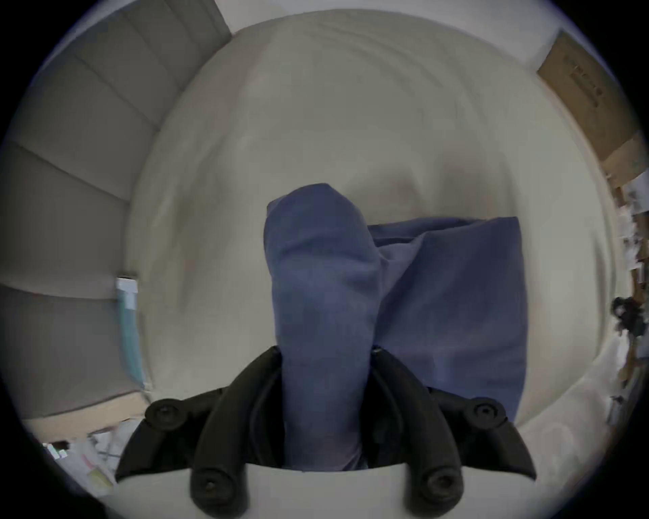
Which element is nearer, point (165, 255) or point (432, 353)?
point (432, 353)

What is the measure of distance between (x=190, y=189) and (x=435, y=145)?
0.271 m

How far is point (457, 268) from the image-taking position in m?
0.136

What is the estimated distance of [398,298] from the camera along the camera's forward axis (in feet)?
0.454

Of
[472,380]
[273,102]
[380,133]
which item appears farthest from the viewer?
[273,102]

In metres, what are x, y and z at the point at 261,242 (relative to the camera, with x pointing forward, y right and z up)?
(0.158, -0.054, 0.015)

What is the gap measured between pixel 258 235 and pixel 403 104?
0.216 metres

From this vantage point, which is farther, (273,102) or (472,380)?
(273,102)

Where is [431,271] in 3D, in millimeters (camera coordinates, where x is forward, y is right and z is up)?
(138, 85, -9)

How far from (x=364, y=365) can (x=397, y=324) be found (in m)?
0.066

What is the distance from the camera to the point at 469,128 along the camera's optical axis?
0.147m

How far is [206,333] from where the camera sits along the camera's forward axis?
0.508 feet

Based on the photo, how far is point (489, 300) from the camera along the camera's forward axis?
0.407ft

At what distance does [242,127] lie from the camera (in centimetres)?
18.2

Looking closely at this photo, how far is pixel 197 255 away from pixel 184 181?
0.343ft

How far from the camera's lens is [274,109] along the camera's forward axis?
0.180 metres

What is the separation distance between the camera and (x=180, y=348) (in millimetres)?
157

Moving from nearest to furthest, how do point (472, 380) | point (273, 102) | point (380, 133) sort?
point (472, 380), point (380, 133), point (273, 102)

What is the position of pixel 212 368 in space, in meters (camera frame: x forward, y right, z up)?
(0.150, -0.111, -0.107)

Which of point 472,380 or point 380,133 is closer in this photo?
point 472,380

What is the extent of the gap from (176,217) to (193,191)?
0.037m

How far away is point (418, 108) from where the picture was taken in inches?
6.21

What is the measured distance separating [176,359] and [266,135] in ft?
0.890
